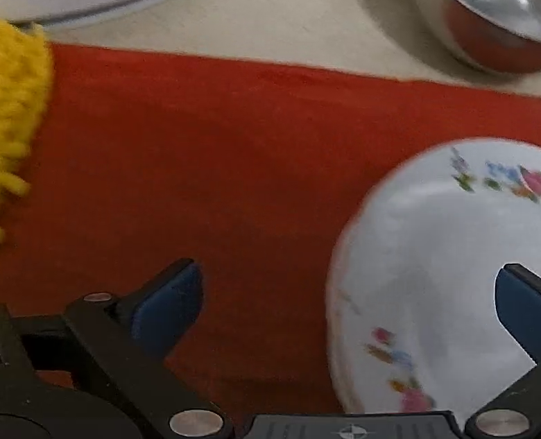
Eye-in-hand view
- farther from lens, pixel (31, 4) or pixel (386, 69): pixel (386, 69)
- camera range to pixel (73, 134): 8.3 inches
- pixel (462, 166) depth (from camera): 8.0 inches
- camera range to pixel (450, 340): 6.6 inches
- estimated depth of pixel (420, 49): 11.1 inches
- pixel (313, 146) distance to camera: 8.9 inches
